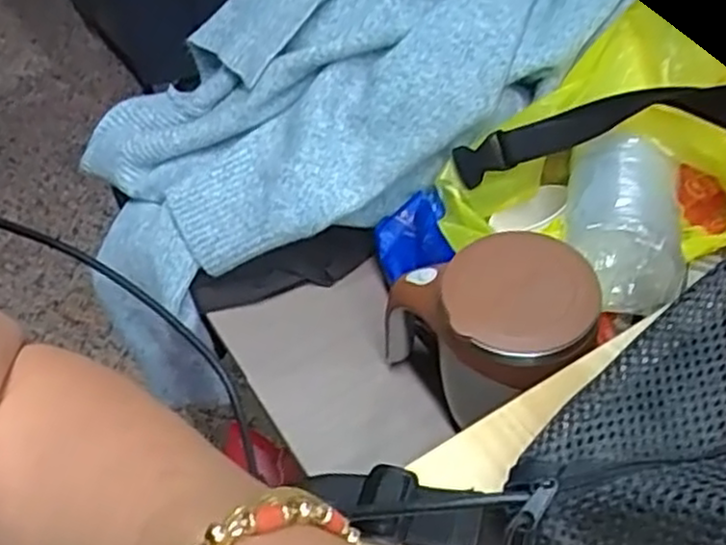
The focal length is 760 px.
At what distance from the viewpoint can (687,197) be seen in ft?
1.754

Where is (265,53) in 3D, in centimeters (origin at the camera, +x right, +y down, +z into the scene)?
(-7.5, -16.8, 58.7)

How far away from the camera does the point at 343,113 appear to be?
1.843 feet

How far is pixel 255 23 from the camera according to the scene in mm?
617

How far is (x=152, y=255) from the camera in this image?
1.976ft

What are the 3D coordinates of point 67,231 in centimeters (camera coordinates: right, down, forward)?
(-54.9, -7.6, 142.1)

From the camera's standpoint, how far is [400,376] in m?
0.552

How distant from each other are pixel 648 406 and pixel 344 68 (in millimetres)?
369

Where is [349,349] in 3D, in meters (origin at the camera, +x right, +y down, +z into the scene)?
(-0.010, 0.057, 0.573)

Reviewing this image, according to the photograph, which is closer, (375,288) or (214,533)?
(214,533)

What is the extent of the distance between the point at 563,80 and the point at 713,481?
373 mm

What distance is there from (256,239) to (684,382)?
13.97 inches

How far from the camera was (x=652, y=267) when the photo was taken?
1.427 feet

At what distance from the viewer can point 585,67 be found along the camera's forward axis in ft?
1.820

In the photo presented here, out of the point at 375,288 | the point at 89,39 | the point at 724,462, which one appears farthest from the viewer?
the point at 89,39

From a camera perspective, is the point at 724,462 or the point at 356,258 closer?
the point at 724,462

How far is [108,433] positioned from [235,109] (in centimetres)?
42.1

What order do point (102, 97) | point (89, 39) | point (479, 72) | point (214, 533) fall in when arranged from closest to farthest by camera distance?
point (214, 533)
point (479, 72)
point (102, 97)
point (89, 39)

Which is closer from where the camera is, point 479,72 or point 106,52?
point 479,72

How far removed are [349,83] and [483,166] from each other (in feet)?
0.386

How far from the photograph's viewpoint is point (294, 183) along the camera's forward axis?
1.800 feet

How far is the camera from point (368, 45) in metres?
0.558

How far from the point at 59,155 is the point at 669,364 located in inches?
57.70
